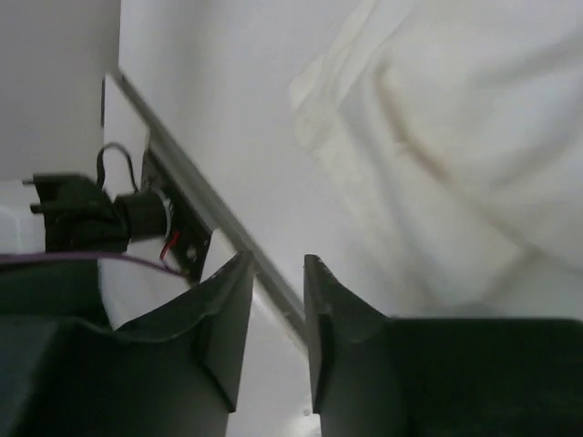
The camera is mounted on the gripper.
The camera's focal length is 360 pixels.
Q1. Compute the norm of the vector from the spot at column 342, row 234 to the spot at column 174, row 318. [cm] Format: JSON
A1. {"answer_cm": 18.4}

Q2. quick q: the spot at column 532, row 43 farther from cam than the spot at column 375, row 273? Format: JSON
A2. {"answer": false}

Q3. Estimate how far the spot at column 524, row 114 lies from the spot at column 298, row 203 in the physical scene. [cm] Format: JSON
A3. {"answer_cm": 16.3}

